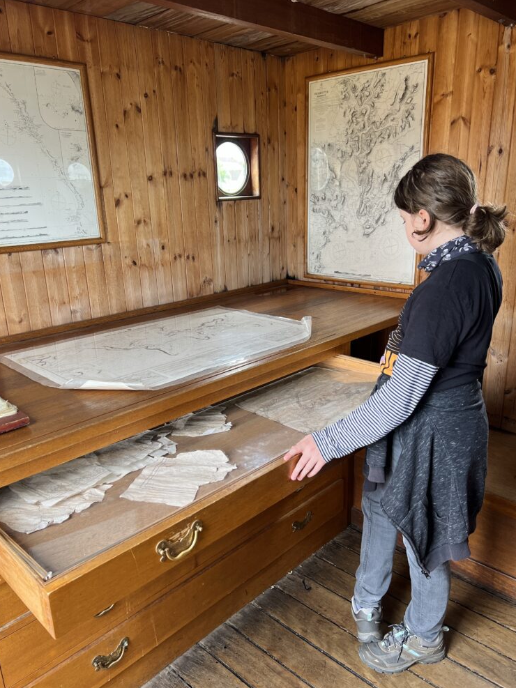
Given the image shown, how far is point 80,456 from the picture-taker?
4.58ft

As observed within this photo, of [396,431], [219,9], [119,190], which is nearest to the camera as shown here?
[396,431]

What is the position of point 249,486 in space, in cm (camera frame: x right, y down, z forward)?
(-2, 33, 126)

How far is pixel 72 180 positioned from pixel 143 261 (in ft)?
1.47

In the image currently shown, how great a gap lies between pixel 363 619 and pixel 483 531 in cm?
55

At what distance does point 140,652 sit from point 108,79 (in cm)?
199

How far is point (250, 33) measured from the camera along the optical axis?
232 cm

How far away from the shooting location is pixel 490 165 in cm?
219

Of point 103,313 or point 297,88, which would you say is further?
point 297,88

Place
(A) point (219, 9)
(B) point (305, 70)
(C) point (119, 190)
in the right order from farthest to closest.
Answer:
(B) point (305, 70)
(C) point (119, 190)
(A) point (219, 9)

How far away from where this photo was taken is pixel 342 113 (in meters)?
2.59

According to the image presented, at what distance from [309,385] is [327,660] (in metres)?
0.85

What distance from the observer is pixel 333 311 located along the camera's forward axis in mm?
2347

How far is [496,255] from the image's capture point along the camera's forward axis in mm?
2276

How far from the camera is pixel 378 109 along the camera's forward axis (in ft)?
8.04

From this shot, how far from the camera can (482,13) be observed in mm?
1875

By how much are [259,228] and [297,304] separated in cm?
57

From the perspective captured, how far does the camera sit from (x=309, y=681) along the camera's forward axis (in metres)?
1.50

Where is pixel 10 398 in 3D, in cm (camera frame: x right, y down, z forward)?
(-66, 15, 143)

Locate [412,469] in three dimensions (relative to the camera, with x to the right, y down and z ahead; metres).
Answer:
(0.37, 0.30, 1.28)

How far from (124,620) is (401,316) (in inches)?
41.0

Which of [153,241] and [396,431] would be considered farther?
[153,241]
